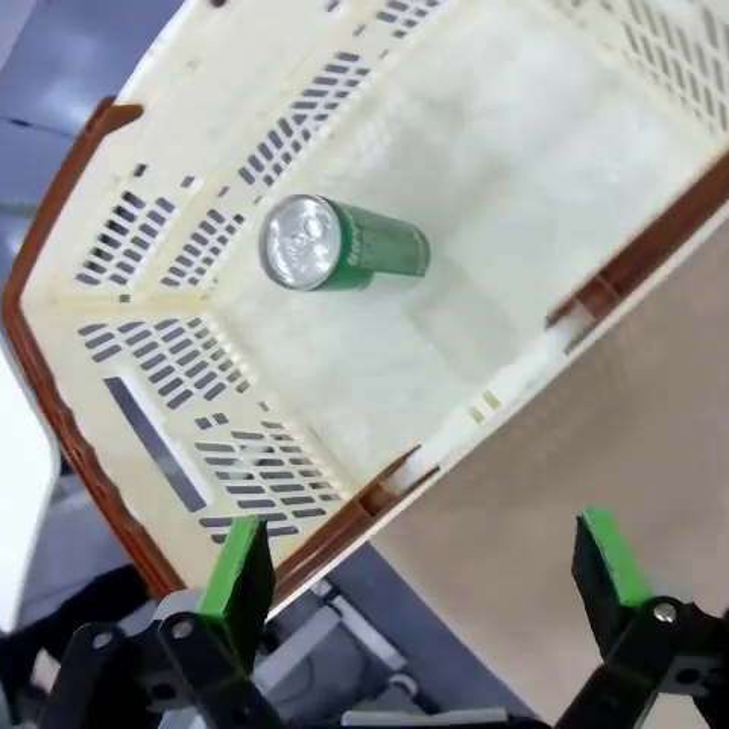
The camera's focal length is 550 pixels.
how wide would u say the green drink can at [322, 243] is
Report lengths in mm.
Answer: The green drink can at [322, 243]: about 45 millimeters.
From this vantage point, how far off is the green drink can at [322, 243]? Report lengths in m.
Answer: Around 0.27 meters.
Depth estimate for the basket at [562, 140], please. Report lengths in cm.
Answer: Estimated at 35 centimeters.
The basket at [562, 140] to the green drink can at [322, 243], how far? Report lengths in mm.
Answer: About 189 millimeters.
